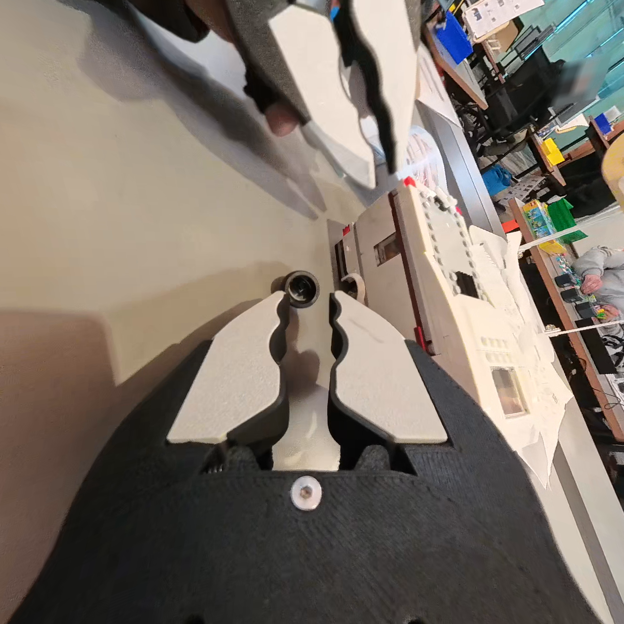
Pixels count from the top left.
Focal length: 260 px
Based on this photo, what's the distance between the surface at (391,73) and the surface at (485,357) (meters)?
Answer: 0.156 meters
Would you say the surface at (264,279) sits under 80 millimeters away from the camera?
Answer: No
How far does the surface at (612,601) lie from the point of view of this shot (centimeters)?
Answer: 28.6 centimeters
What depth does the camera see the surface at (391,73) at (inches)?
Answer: 5.5 inches
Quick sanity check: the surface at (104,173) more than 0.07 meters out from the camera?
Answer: Yes
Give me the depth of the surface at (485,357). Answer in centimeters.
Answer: 12.9 centimeters
